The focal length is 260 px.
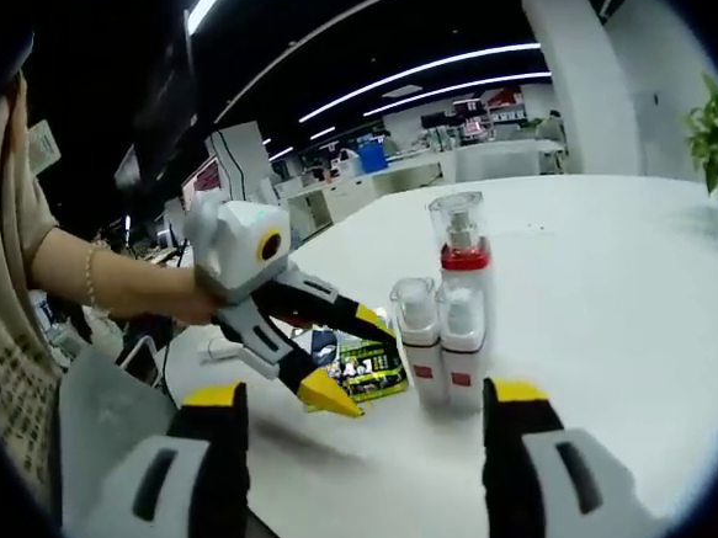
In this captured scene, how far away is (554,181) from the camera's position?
0.674m

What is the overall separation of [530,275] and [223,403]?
1.271 feet

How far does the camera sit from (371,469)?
0.163 m

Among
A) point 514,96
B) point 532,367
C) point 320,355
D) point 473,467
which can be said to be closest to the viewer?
point 473,467

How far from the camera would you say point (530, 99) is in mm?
3920

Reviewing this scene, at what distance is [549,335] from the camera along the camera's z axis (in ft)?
0.703

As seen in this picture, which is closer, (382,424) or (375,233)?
(382,424)

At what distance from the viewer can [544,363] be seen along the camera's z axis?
0.189 metres

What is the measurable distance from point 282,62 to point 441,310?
156.08 inches

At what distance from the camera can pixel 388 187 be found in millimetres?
2905

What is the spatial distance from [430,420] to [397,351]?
9.8cm

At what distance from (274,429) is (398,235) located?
1.730 feet

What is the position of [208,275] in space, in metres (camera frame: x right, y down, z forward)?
(-0.115, 0.005, 0.174)

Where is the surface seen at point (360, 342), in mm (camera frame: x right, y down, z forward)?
(1, 93, 315)

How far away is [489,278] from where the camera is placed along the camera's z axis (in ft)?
0.559

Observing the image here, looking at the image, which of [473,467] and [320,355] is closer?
[473,467]

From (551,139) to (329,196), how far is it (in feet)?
11.055

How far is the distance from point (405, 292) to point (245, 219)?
12.1cm

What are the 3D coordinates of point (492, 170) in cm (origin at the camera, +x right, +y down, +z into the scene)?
(61.0, -45.5, 101.6)

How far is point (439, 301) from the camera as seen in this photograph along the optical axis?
0.157 m

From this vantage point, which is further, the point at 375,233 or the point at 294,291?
the point at 375,233

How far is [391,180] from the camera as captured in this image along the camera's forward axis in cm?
293.9

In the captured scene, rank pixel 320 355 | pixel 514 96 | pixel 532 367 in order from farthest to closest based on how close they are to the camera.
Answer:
pixel 514 96 > pixel 320 355 > pixel 532 367
